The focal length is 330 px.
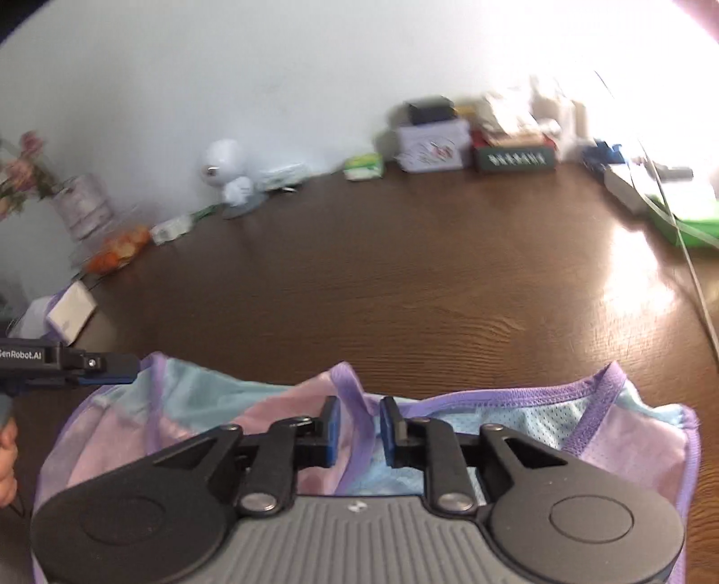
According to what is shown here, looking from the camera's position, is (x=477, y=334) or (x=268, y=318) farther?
(x=268, y=318)

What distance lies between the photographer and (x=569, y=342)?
0.170 meters

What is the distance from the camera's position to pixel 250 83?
0.428 m

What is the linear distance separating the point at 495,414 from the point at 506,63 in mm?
475

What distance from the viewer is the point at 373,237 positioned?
31.8 centimetres

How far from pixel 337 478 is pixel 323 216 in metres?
0.325

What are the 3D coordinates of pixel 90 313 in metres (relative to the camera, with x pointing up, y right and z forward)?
(0.019, -0.469, 0.442)

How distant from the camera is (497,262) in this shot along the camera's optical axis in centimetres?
23.9

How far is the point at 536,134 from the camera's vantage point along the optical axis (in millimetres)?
319

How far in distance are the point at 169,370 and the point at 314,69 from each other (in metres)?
0.467

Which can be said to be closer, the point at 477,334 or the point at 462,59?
the point at 477,334

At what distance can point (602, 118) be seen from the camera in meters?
0.298

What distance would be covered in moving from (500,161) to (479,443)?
37.9 cm

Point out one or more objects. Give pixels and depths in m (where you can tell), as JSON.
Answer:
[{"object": "dark wooden table", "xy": [404, 278], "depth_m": 0.258}, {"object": "tissue box", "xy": [67, 310]}, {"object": "small green pack", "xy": [364, 164], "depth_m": 0.445}, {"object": "flower vase", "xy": [81, 211]}]

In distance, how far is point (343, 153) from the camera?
503 mm

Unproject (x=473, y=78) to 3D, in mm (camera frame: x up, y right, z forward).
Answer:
(355, 165, 363)

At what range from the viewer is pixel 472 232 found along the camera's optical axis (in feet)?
0.907

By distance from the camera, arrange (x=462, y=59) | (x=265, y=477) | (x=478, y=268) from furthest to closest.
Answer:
(x=462, y=59) > (x=478, y=268) > (x=265, y=477)
